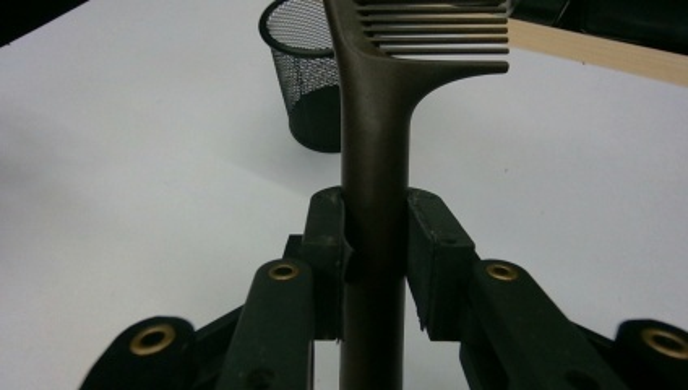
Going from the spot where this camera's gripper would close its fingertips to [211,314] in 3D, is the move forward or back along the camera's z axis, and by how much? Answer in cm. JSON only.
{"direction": "forward", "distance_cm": 11.5}

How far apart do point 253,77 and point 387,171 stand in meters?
0.325

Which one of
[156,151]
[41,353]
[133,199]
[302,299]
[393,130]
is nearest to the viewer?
[302,299]

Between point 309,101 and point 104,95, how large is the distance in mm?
252

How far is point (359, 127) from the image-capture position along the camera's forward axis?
81 mm

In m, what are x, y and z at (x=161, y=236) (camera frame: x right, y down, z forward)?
(-0.136, 0.031, 0.263)

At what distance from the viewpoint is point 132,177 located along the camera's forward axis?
29.8 centimetres

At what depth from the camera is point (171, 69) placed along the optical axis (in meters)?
0.383

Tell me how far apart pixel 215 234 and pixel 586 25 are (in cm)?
90.9

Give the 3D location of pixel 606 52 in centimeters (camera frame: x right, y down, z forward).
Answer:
(28.6, -15.4, 38.1)

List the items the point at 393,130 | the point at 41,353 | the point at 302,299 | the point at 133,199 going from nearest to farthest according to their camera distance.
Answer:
the point at 302,299, the point at 393,130, the point at 41,353, the point at 133,199

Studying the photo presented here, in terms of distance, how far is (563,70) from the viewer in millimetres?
338

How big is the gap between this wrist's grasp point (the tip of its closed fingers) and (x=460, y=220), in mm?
162

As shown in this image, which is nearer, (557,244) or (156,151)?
(557,244)

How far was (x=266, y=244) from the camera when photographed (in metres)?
0.254

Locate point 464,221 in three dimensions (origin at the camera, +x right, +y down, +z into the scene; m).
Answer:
(0.087, 0.020, 0.254)

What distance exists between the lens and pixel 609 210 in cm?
25.3

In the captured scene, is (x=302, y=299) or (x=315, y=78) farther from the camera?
(x=315, y=78)

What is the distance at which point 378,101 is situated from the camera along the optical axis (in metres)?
0.079

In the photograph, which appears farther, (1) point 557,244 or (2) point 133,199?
(2) point 133,199

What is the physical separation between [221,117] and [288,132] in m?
0.070

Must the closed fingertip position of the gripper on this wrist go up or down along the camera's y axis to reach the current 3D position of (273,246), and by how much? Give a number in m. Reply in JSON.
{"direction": "down", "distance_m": 0.030}

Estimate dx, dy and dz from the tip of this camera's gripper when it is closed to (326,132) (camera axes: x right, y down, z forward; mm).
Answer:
(-22, -56, 169)

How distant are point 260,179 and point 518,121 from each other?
227 mm

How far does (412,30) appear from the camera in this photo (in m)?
0.082

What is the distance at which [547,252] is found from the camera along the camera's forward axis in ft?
0.777

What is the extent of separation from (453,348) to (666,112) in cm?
28.1
